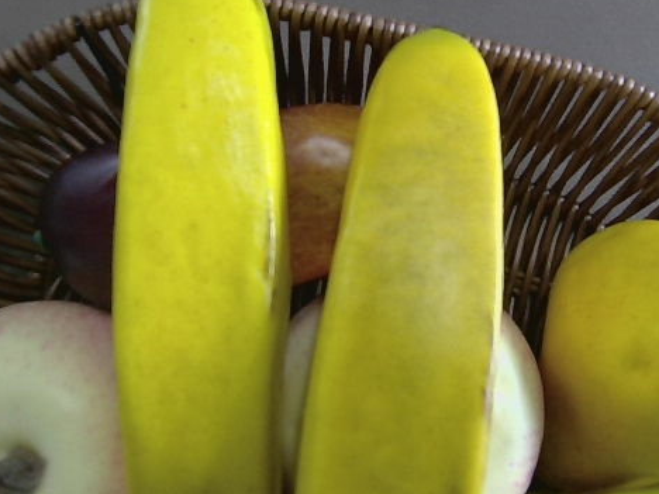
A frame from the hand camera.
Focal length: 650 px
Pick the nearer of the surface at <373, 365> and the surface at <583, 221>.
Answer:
The surface at <373, 365>
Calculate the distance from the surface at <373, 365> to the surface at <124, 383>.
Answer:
5.4 cm
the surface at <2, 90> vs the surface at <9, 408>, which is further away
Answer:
The surface at <2, 90>
